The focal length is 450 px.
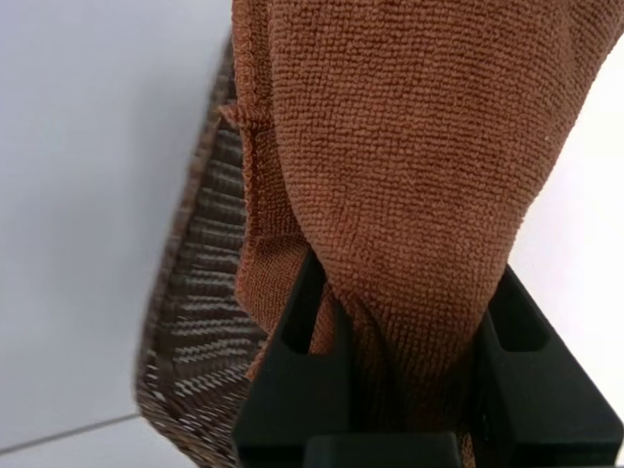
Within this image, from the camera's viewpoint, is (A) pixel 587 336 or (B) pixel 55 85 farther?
(B) pixel 55 85

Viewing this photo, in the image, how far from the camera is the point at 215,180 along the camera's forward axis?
32.6cm

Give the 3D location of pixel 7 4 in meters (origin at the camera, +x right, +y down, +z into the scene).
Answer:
(-0.223, -0.169, 0.349)

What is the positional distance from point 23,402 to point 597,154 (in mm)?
478

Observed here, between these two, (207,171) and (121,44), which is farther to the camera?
(121,44)

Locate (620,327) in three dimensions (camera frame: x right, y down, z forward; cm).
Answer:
(18.5, 5.6, 25.0)

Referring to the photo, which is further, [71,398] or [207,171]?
[71,398]

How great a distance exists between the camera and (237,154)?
326mm

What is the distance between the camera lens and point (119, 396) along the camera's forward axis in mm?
440

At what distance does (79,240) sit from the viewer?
1.346 ft

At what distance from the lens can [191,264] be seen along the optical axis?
0.341 meters

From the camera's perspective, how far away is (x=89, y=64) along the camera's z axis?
0.389 m

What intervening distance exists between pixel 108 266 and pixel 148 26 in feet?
0.702

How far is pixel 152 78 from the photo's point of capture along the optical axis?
1.356 ft

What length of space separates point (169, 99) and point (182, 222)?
0.501ft

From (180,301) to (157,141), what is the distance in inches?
6.37

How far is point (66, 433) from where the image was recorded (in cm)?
41.6
